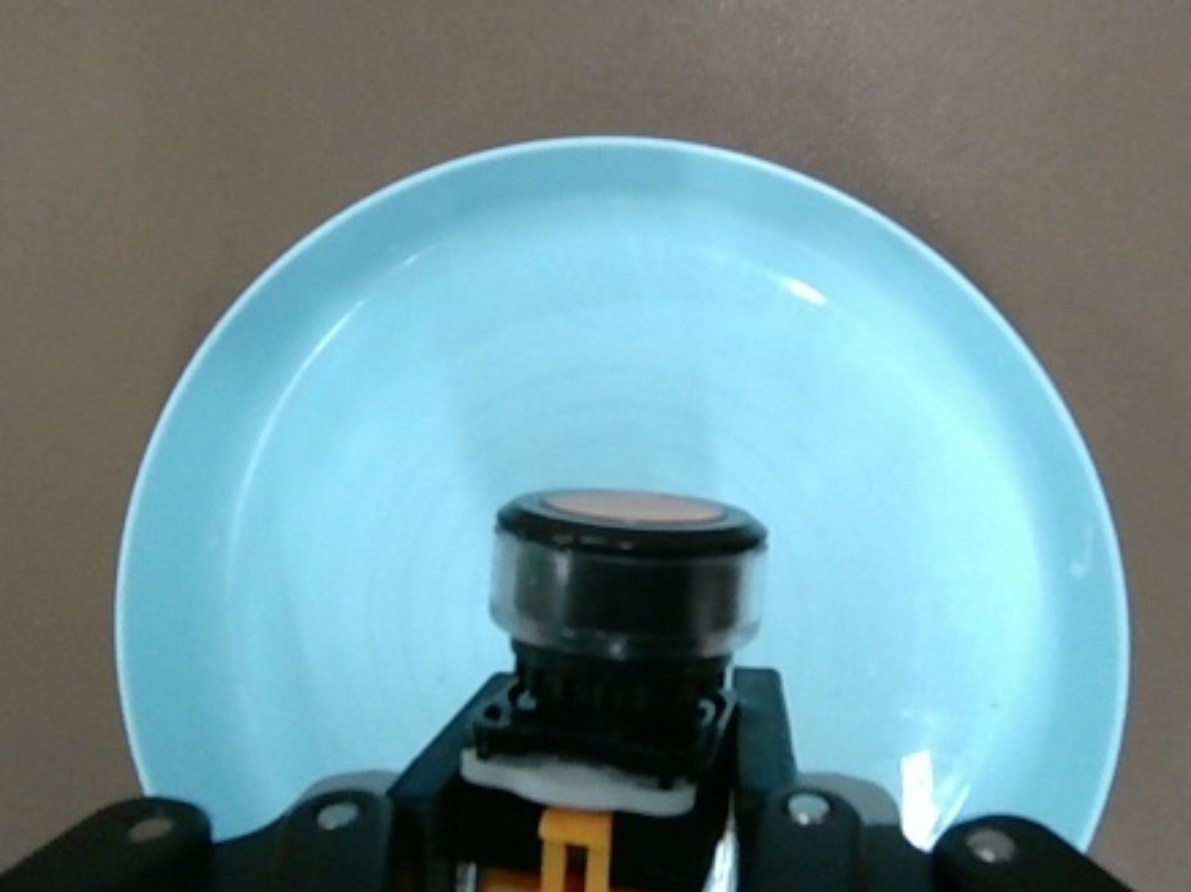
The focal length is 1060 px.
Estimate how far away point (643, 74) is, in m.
0.204
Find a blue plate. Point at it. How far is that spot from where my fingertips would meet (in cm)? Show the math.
Where the fingertips would meet: at (624, 766), depth ≈ 16.4 cm
Blue plate: at (564, 314), depth ≈ 20.5 cm
Forward = object depth − fingertip depth = 20.5 − 16.4 = 4.1 cm
Right of the fingertips ≈ -1.4 cm
Down from the fingertips ≈ -7.3 cm
Total distance = √(forward² + right² + down²) = √(4.1² + (-1.4)² + (-7.3)²) = 8.5 cm
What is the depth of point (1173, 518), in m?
0.204
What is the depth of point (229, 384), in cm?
19.7
